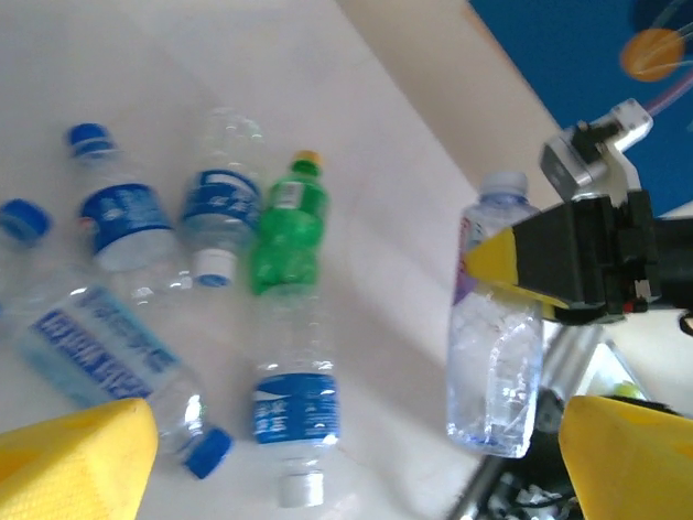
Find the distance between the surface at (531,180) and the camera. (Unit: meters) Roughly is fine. 0.68 m, roughly.
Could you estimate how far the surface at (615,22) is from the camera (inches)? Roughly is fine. Maybe 21 in.
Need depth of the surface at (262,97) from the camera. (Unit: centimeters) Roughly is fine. The depth is 50 cm.
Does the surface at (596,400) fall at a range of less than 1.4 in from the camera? Nope.
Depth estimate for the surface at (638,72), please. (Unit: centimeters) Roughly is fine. Estimated at 54 cm.
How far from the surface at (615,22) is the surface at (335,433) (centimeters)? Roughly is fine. Looks like 59 cm.
